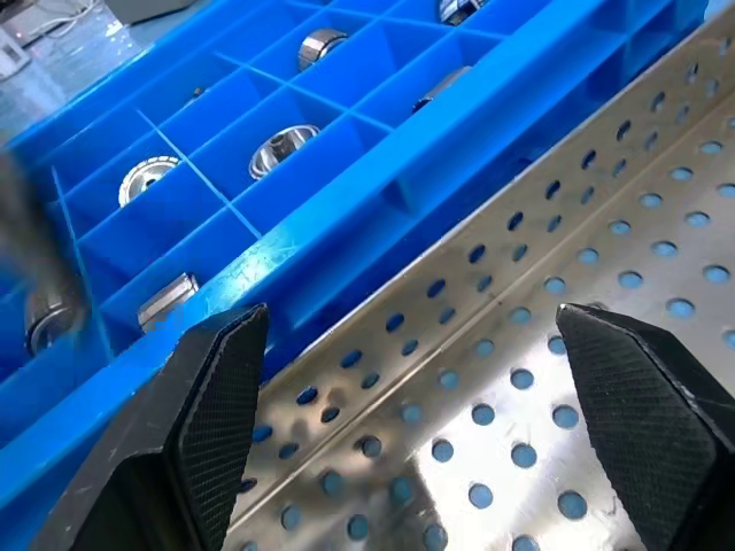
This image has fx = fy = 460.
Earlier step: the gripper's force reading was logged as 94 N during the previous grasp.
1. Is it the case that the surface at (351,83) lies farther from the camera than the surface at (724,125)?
yep
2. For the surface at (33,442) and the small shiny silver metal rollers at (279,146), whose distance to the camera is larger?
the small shiny silver metal rollers at (279,146)
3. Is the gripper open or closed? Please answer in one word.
Open.
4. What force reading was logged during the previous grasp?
The force reading logged during the previous grasp was 94 N.
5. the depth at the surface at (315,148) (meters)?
0.154 metres
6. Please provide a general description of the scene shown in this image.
The image shows a divided plastic bin with several shiny metal parts resting in separate compartments. Beside it is a metal surface perforated with rows of round holes. Two dark, textured gripper fingers extend into view from the bottom of the image.
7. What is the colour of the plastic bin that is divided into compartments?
Bright blue.
